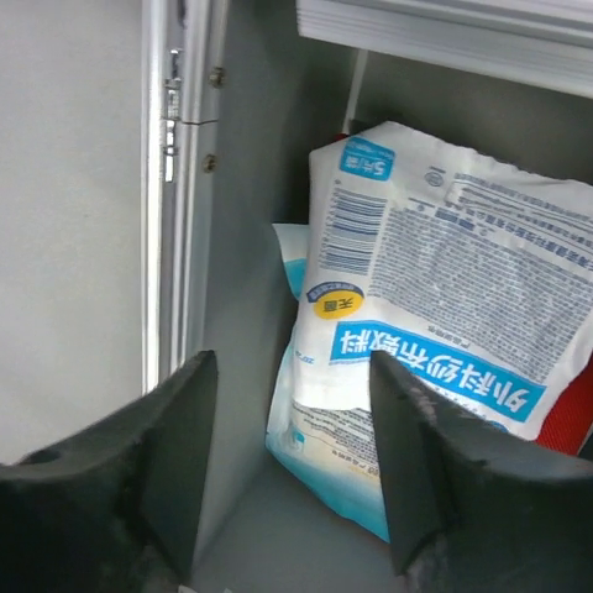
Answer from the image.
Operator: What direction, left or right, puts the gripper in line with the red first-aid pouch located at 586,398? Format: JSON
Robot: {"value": "right"}
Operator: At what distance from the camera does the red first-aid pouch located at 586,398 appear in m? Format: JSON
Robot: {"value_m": 0.190}
